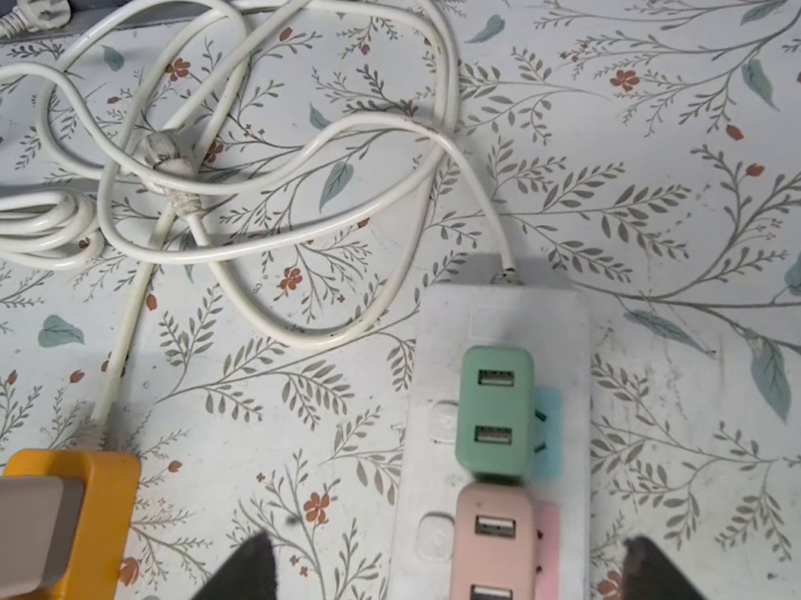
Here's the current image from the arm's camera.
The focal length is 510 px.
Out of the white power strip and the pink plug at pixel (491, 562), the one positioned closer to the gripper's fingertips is the pink plug.
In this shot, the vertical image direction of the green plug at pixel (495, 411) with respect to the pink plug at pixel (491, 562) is up.
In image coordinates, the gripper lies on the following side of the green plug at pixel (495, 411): left.
